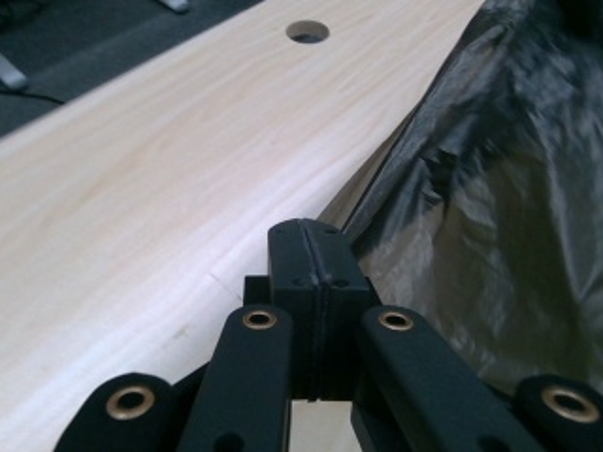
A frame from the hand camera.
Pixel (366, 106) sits 40.3 cm from the camera.
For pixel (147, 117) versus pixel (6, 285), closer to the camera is pixel (6, 285).
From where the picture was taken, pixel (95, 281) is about 28.0 cm away.
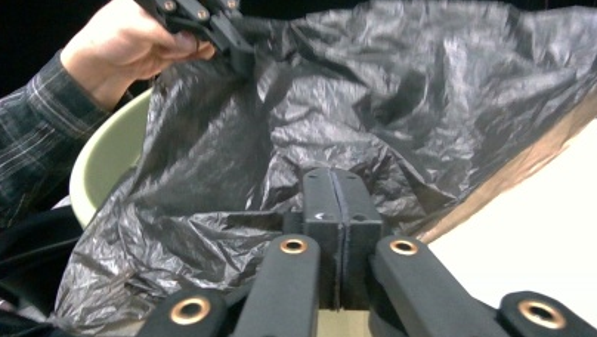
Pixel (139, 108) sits 22.9 cm from the camera.
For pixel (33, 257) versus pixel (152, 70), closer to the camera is pixel (152, 70).
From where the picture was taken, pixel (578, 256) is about 28.6 cm away.
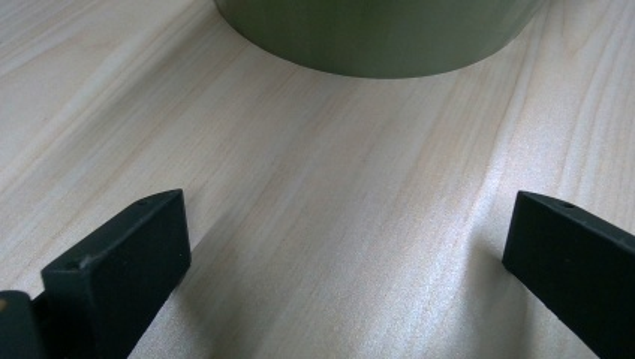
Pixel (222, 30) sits 14.1 cm from the camera.
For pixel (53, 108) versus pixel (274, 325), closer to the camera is pixel (274, 325).
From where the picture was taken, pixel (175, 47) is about 13.7 cm away.
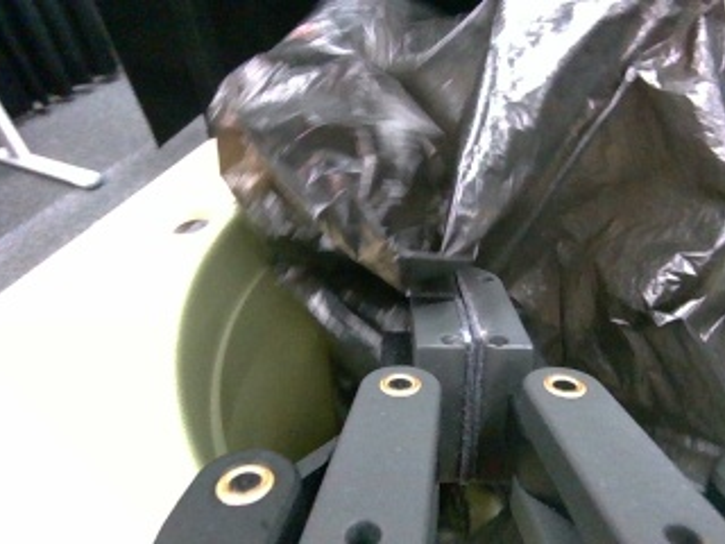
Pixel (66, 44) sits 229.8 cm from the camera.
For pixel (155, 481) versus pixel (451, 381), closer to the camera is pixel (451, 381).
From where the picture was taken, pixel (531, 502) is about 7.2 cm away.
